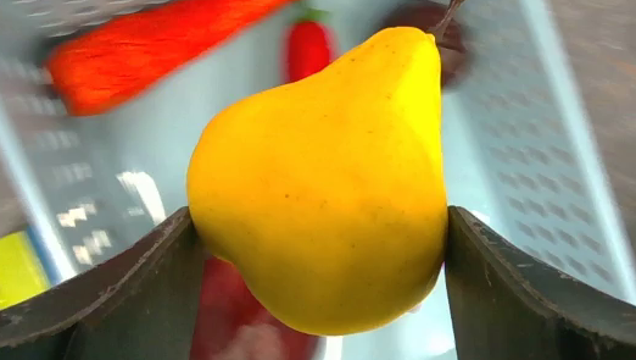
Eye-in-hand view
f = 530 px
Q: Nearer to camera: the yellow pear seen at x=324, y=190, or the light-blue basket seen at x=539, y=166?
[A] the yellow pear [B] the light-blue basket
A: A
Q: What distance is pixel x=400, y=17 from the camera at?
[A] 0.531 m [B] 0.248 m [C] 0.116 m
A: B
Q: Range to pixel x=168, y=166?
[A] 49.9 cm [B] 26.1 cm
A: B
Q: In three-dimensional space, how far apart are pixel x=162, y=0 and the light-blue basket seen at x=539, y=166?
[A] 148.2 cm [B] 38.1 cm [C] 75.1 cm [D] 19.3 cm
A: D
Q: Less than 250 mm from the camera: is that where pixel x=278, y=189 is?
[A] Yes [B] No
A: A
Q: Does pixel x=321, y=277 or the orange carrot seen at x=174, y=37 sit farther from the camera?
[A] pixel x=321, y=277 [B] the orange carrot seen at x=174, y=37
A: B
